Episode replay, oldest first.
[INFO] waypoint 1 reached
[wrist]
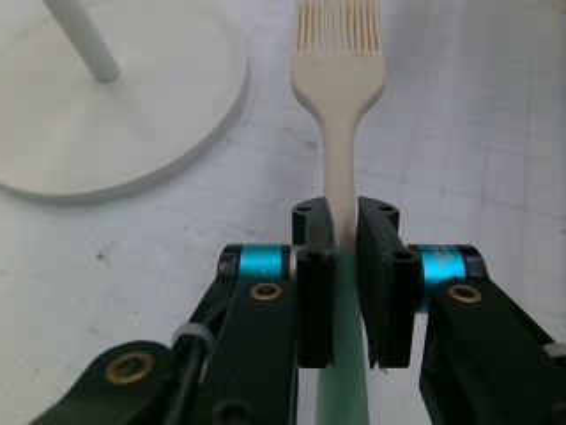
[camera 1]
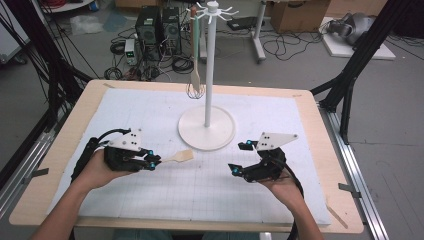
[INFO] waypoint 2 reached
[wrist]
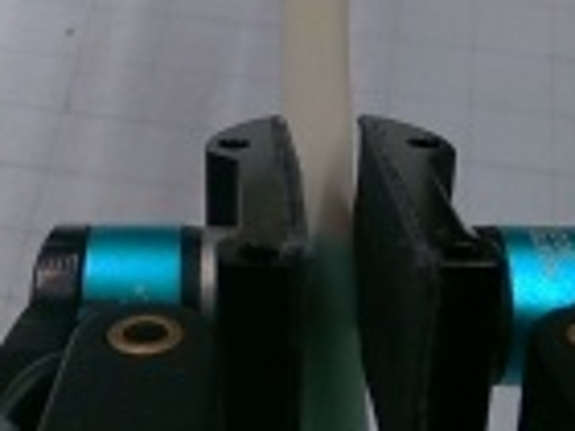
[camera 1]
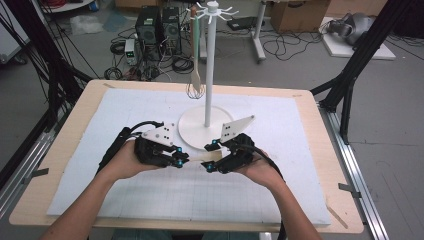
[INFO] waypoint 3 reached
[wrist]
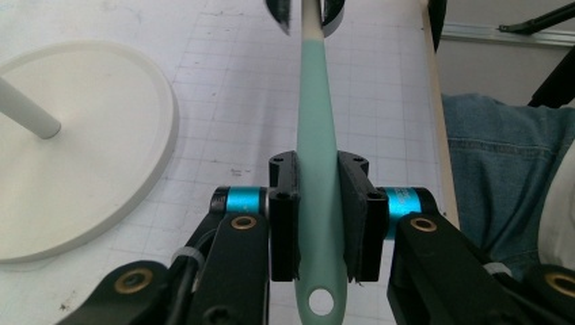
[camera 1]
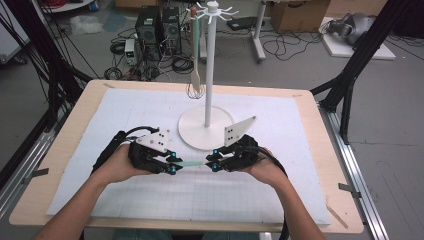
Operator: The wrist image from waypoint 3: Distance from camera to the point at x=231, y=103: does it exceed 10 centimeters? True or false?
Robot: true
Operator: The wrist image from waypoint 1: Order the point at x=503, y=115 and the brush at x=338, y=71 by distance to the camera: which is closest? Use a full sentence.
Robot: Between the point at x=503, y=115 and the brush at x=338, y=71, the one that comes first in depth is the brush at x=338, y=71.
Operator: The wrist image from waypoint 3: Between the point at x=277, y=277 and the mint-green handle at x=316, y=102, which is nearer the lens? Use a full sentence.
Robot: Of the two, the mint-green handle at x=316, y=102 and the point at x=277, y=277, the one nearest the camera is the point at x=277, y=277.
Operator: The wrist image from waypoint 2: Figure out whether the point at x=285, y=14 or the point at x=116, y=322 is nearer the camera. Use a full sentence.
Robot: Of the point at x=116, y=322 and the point at x=285, y=14, the camera is closer to the point at x=116, y=322.
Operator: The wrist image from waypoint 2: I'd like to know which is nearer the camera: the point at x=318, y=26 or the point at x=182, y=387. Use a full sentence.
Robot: Out of the point at x=318, y=26 and the point at x=182, y=387, closest to the camera is the point at x=182, y=387.
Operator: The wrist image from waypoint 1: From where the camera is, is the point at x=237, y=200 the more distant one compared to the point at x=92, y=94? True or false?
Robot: false
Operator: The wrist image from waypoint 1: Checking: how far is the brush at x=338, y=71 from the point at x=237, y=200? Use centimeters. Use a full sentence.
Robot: From the brush at x=338, y=71 to the point at x=237, y=200 it is 14.1 centimeters.
